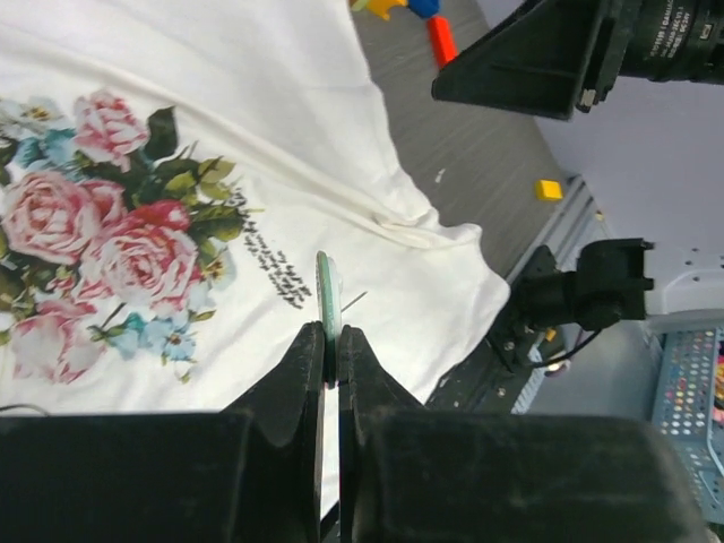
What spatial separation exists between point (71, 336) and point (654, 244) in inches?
20.65

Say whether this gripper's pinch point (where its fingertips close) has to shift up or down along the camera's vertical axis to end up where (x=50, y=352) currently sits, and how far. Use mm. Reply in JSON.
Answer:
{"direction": "down", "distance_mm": 30}

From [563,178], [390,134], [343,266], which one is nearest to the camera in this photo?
[343,266]

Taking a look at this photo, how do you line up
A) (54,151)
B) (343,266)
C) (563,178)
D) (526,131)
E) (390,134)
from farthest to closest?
1. (563,178)
2. (526,131)
3. (390,134)
4. (343,266)
5. (54,151)

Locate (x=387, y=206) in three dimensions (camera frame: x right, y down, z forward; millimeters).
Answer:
(25, -66, 497)

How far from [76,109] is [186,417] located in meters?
0.364

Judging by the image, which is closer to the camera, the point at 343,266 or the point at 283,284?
the point at 283,284

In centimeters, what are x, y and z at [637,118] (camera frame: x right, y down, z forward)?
(39.8, -22.2, 72.3)

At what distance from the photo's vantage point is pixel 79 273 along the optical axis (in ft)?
0.997

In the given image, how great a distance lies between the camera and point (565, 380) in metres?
0.660

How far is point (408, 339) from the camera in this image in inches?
19.02

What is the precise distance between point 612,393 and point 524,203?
12.38 inches

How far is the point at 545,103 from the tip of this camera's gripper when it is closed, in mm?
218

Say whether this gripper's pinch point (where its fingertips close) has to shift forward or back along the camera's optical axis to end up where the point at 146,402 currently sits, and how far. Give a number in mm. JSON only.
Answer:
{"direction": "forward", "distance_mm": 166}

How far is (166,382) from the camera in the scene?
1.069 ft

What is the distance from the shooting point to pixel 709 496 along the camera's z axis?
0.763 meters

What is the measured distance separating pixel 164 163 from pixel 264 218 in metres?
0.089

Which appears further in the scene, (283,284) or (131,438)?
(283,284)

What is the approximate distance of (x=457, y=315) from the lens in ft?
1.772

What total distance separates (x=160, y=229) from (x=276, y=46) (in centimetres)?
21.8

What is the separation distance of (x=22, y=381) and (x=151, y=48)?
0.258 m

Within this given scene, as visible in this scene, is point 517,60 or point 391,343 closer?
point 517,60

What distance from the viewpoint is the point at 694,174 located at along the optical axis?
2.394 feet

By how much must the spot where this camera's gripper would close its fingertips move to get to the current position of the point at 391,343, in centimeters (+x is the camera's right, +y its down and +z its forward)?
(3.9, 5.0, 31.8)

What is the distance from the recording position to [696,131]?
0.696m

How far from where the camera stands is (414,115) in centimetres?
56.8

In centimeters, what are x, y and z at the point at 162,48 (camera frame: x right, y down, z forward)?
(-15.7, -17.6, 37.5)
